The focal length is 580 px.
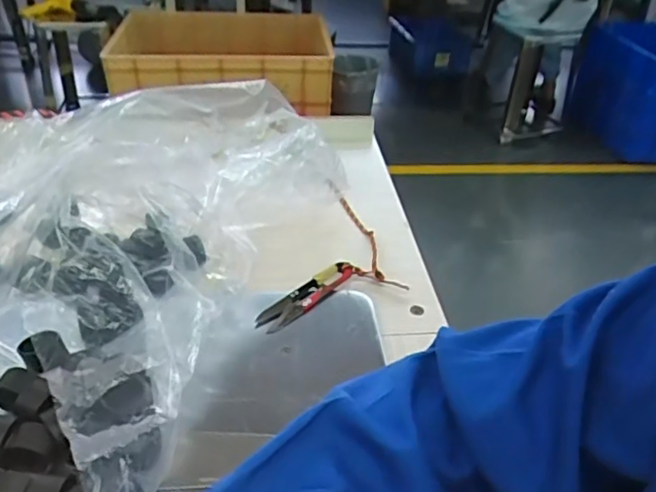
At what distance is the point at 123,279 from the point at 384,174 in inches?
14.68

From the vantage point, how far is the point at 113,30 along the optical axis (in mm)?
2292

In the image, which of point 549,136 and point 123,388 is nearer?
point 123,388

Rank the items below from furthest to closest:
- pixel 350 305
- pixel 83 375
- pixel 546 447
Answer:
1. pixel 350 305
2. pixel 83 375
3. pixel 546 447

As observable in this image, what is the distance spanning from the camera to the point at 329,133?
0.749 meters

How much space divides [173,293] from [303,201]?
185 millimetres

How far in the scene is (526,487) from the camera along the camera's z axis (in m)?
0.289

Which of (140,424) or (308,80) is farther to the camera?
(308,80)

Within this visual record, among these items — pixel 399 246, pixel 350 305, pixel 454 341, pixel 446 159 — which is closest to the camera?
pixel 454 341

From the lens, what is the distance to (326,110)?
217.7cm

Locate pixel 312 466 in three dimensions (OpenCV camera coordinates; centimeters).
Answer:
(-0.8, 11.1, 29.1)

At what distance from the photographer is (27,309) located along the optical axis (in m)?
0.458

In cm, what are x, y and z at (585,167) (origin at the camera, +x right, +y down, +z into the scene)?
(114.9, -35.1, 257.4)

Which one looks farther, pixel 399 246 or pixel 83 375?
pixel 399 246

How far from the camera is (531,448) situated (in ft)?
0.936

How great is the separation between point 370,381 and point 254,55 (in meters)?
1.962

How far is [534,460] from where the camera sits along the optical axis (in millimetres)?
285

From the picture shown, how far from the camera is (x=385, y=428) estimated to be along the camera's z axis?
306 mm

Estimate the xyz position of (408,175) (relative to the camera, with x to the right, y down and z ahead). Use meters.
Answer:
(0.327, -0.284, 2.331)

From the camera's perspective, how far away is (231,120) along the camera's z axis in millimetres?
550

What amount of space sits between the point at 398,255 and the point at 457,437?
0.268m

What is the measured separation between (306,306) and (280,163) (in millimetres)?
163

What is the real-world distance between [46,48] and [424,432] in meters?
2.627
